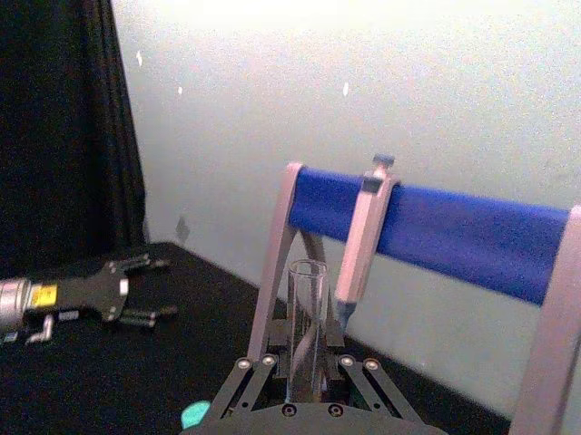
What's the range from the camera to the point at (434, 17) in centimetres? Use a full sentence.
The z-distance from the camera to the point at (434, 17) is 37.6 cm.

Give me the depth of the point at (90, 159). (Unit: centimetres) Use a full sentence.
The scene depth at the point at (90, 159) is 92.0 cm.

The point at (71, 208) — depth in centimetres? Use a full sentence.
The scene depth at the point at (71, 208) is 90.8 cm.

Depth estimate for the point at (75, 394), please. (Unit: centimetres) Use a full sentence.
The camera is separated from the point at (75, 394) by 42.8 cm.

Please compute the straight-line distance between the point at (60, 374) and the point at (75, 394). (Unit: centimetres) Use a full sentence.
The direct distance between the point at (60, 374) and the point at (75, 394) works out to 5.1 cm.

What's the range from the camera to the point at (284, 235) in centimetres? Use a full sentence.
Looking through the camera, the point at (284, 235) is about 42.1 cm away.

